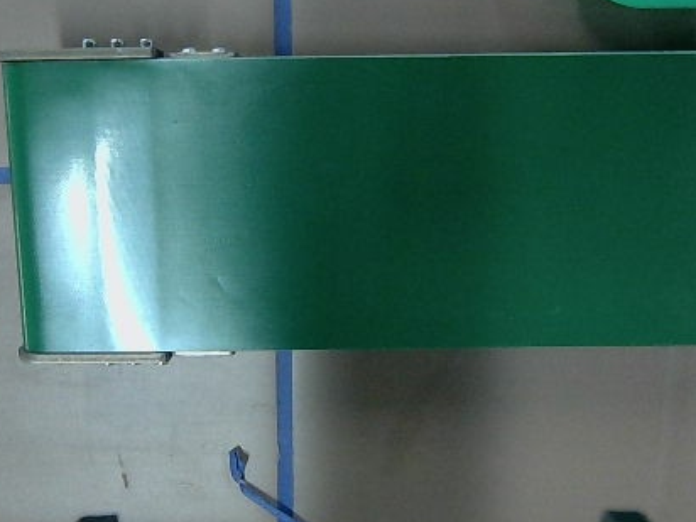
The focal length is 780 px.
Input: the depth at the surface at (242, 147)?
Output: 38.8 cm
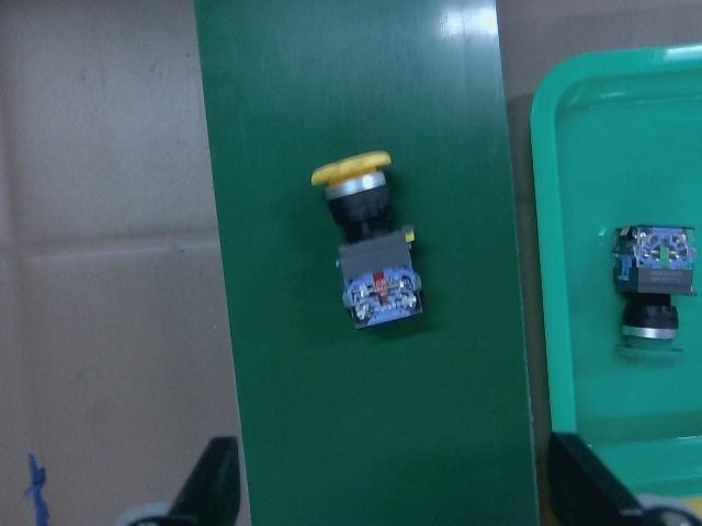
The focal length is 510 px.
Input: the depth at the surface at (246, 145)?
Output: 25.1 cm
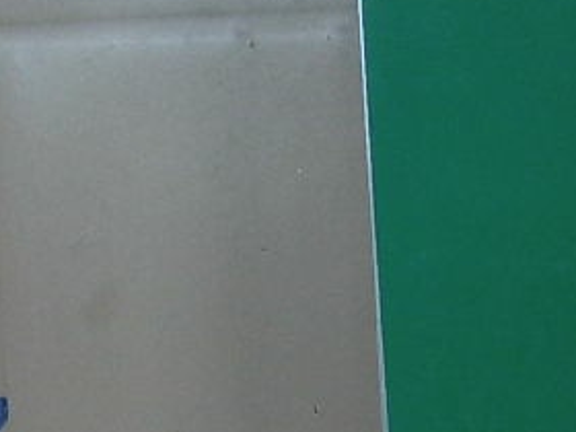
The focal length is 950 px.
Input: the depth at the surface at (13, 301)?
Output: 39.4 cm
